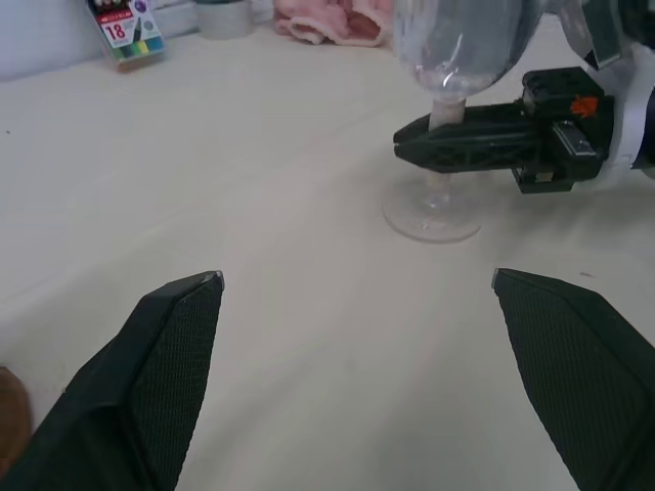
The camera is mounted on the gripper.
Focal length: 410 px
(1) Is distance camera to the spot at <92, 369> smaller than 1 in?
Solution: no
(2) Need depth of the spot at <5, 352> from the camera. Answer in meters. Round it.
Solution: 0.21 m, roughly.
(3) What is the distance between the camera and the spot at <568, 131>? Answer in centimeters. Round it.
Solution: Estimated at 20 cm.
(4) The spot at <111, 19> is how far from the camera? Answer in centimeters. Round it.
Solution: I'd say 48 cm.
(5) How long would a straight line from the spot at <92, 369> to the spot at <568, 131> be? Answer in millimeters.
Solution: roughly 216 mm
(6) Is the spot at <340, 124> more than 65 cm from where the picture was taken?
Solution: no
